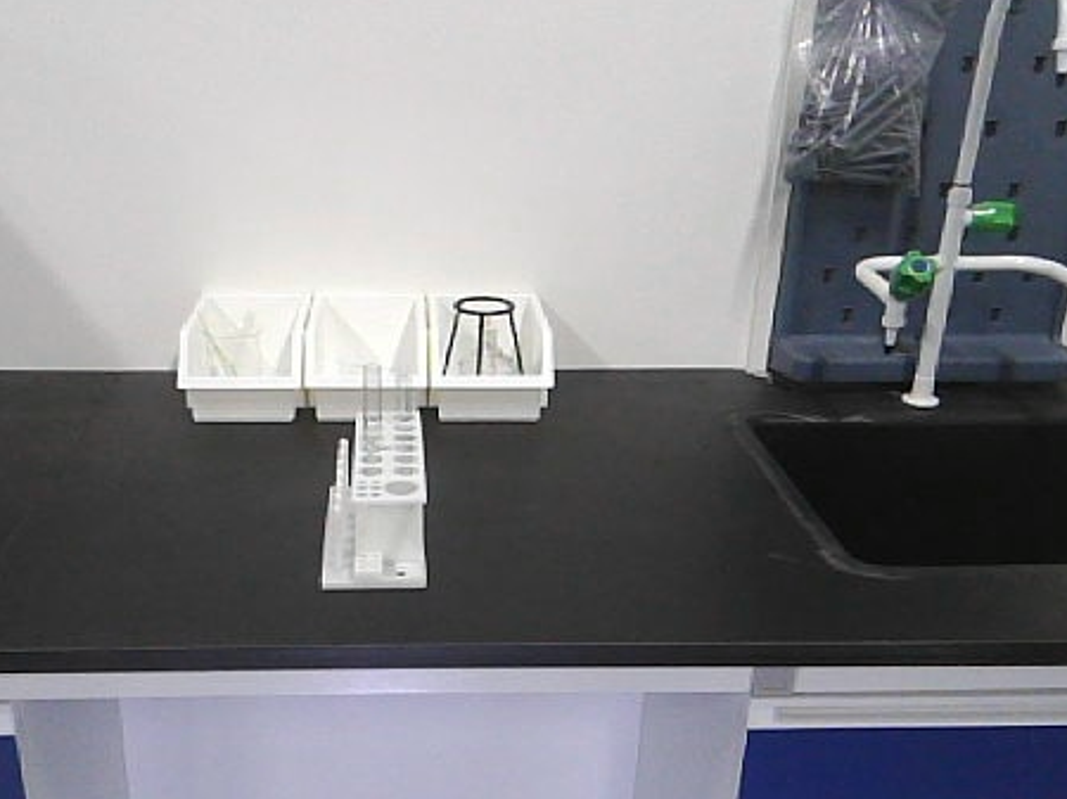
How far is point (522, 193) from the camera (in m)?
1.571
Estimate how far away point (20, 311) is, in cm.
164.1
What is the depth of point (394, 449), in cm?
118.3
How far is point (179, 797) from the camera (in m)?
1.536
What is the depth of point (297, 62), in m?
1.512
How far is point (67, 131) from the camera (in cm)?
156.4
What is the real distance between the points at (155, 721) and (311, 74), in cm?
85.9
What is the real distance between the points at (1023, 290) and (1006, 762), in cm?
79.8
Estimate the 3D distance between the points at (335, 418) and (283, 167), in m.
0.360
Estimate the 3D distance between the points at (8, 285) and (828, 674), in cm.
120.0
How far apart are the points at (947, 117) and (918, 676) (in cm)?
82.7
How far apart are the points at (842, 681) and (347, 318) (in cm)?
86.4
